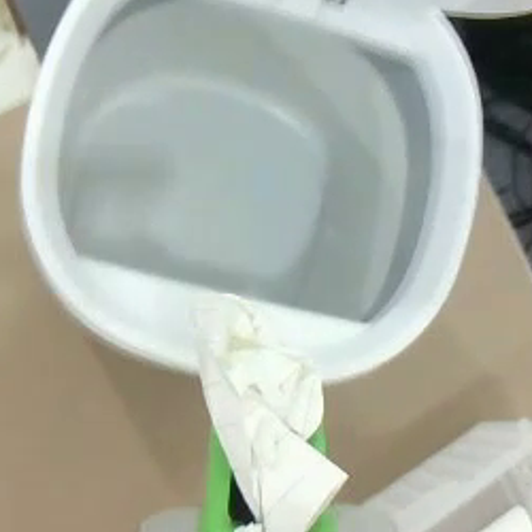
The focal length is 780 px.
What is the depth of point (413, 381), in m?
0.36
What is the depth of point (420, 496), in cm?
30.3
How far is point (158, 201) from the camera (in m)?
0.34
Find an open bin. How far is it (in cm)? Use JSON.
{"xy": [245, 173], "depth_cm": 35.4}
